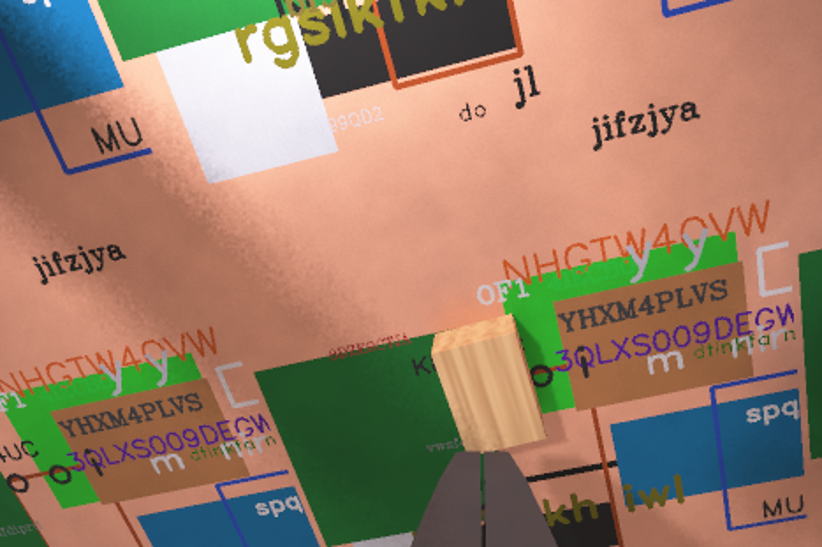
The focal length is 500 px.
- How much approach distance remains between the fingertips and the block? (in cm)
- 3.0 cm
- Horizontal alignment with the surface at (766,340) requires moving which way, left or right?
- Right
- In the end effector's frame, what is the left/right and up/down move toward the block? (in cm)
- Right by 0.3 cm, up by 0.8 cm
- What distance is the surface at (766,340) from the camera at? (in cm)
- 19.5 cm
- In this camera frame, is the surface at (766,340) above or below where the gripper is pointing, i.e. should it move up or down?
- Up
